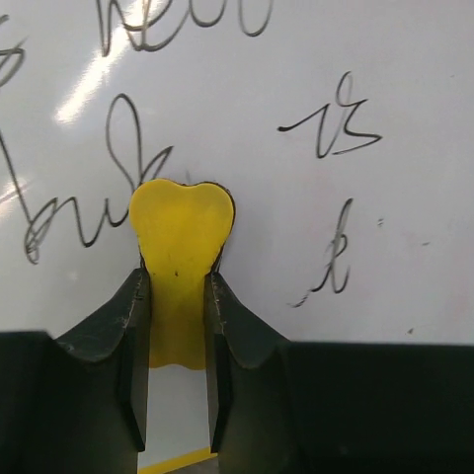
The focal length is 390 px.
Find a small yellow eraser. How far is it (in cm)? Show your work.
Position in the image: (181, 222)
Opposite edges: (178, 363), (182, 184)
Span in the image = √((182 - 178)² + (363 - 184)²) = 179 px
True span ≈ 6.4 cm
Depth = focal length × true span / span in the image = 390 × 6.4 / 179 = 13.9 cm
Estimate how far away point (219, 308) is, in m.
0.105
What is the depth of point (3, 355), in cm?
3.4
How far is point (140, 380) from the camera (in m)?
0.101
